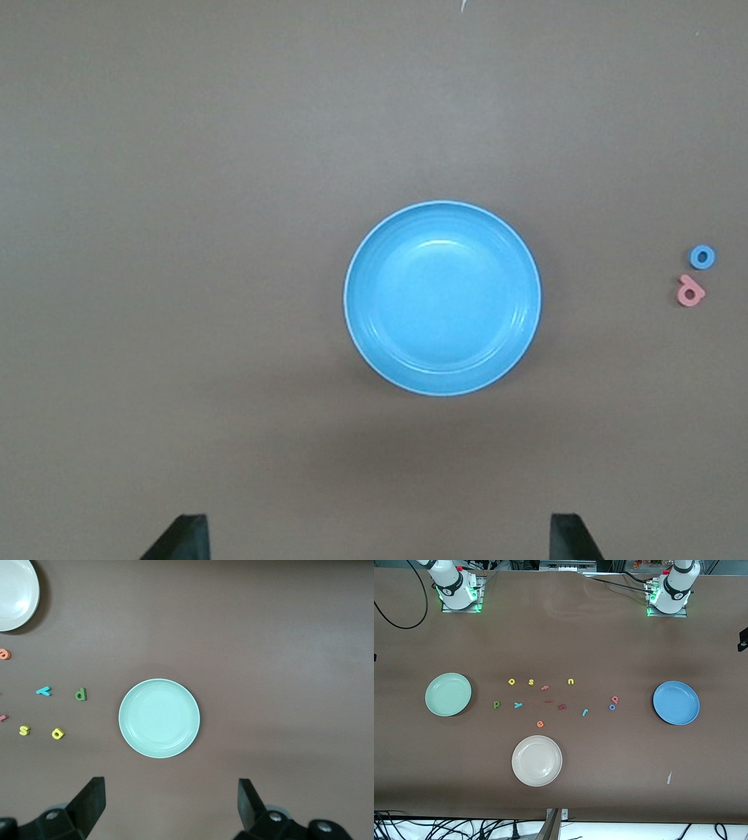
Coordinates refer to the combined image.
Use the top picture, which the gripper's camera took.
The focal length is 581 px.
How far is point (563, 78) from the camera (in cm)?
57.1
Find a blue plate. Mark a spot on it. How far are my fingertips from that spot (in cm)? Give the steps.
Where the fingertips would meet: at (382, 526), depth ≈ 16.4 cm
Blue plate: at (442, 298), depth ≈ 59.9 cm
Forward = object depth - fingertip depth = 59.9 - 16.4 = 43.5 cm
Right of the fingertips ≈ 3.6 cm
Down from the fingertips ≈ -7.1 cm
Total distance = sqrt(forward^2 + right^2 + down^2) = sqrt(43.5^2 + 3.6^2 + (-7.1)^2) = 44.2 cm
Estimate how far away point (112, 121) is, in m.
0.579
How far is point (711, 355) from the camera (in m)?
0.611
